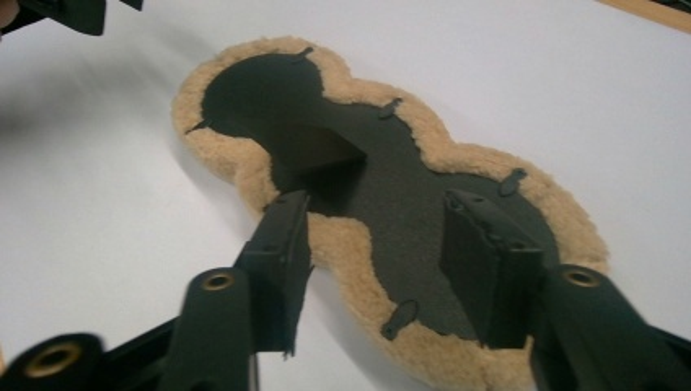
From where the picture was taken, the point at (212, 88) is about 10.2 inches away.
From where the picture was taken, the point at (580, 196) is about 8.6 inches away.
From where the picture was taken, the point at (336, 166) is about 8.0 inches away.
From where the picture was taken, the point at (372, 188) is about 7.7 inches away.
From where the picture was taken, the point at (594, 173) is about 8.9 inches away.
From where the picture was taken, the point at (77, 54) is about 13.5 inches away.
